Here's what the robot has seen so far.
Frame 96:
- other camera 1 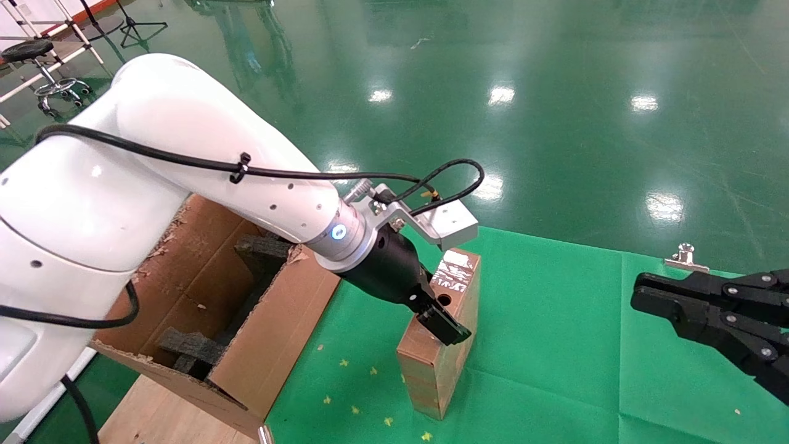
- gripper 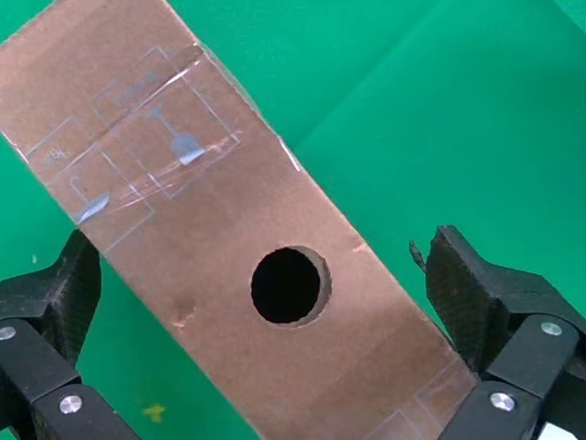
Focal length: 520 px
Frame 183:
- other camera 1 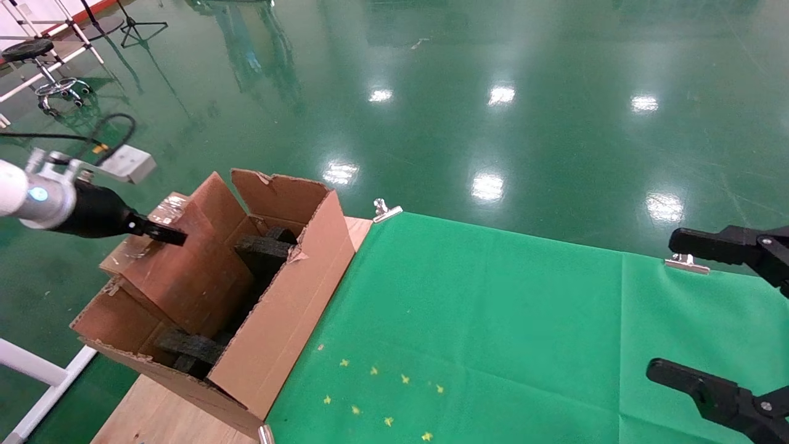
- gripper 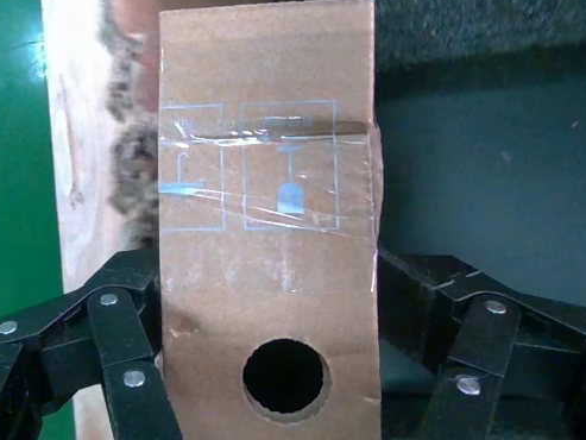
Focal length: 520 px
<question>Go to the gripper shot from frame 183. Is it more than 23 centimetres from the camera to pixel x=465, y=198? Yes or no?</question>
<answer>yes</answer>
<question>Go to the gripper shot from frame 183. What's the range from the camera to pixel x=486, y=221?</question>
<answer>37.8 centimetres</answer>
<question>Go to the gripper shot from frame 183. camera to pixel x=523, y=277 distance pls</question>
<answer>37.6 centimetres</answer>
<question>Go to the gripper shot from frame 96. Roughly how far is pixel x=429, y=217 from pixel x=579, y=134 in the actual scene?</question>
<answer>13.0 centimetres</answer>
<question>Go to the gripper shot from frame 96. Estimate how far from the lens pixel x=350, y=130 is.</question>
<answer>36.9 centimetres</answer>
